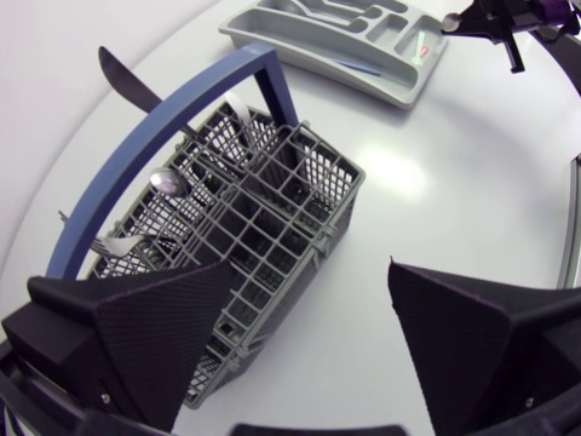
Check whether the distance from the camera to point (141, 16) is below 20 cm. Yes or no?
no

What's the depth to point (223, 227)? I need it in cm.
19.8 cm

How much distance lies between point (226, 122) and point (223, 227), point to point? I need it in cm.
9.3 cm

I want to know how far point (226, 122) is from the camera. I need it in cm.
22.5 cm

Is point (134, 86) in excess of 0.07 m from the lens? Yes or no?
yes

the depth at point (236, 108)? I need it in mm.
220 mm

